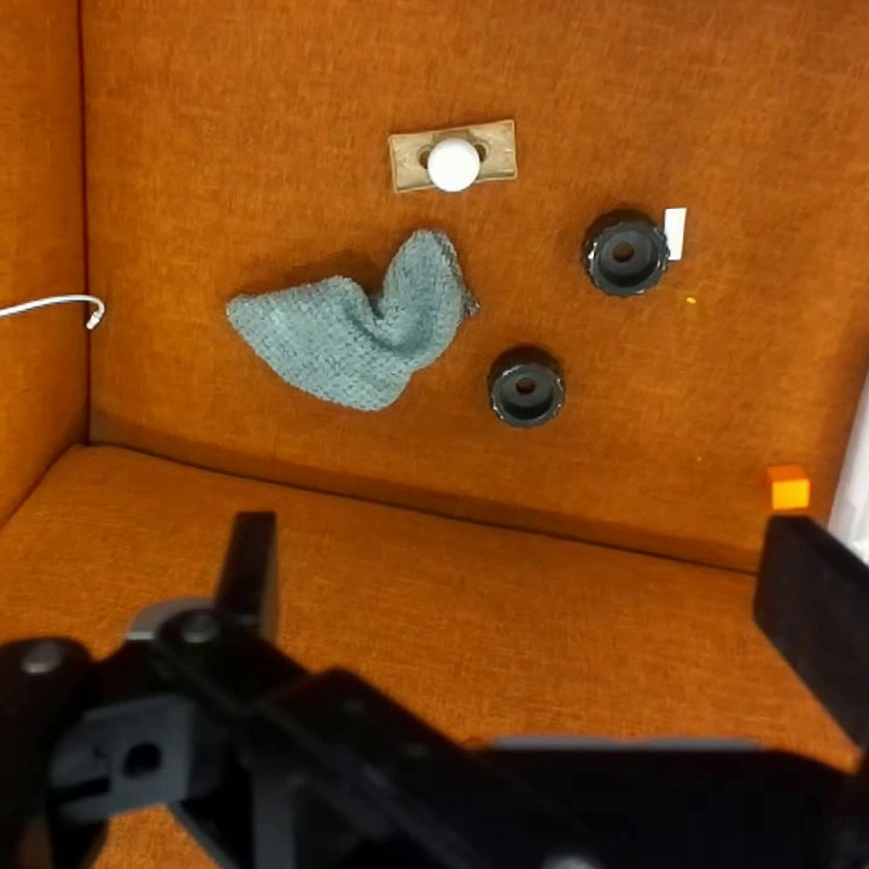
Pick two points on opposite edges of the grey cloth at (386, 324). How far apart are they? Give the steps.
Actual size ≈ 16.5 cm
Opposite edges: (270, 367), (470, 294)
Size in pixels = √((470 − 270)² + (367 − 294)²) = 213 px
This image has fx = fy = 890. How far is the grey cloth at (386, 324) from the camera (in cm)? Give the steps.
Distance from the camera = focal length × actual size / size in pixels = 890 × 16.5 / 213 = 68.9 cm
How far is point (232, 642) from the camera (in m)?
0.113
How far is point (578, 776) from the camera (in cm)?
9.2
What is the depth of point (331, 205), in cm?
67.5
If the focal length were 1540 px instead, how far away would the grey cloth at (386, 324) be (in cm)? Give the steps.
Distance from the camera = focal length × actual size / size in pixels = 1540 × 16.5 / 213 = 119.3 cm
